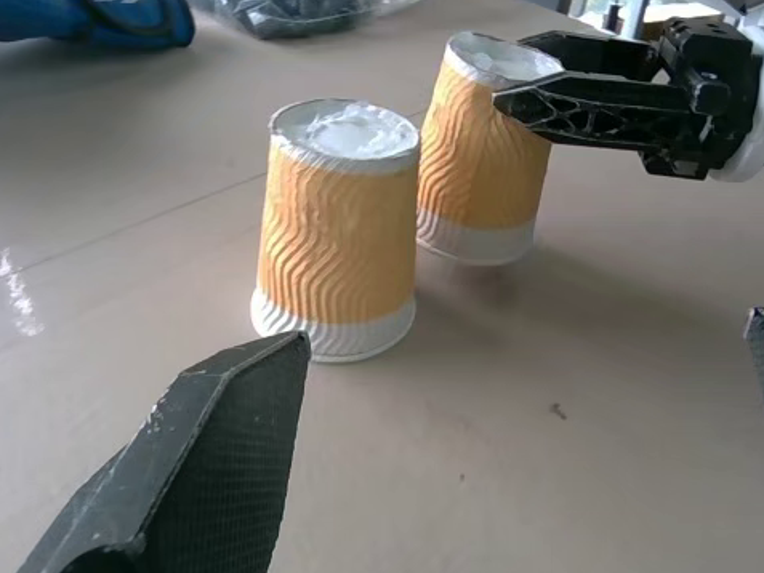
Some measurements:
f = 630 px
How wide is the cup @ x=340, y=197 from the gripper's point of view?
about 2.2 in
how long the cup @ x=340, y=197 is?
about 3.9 in
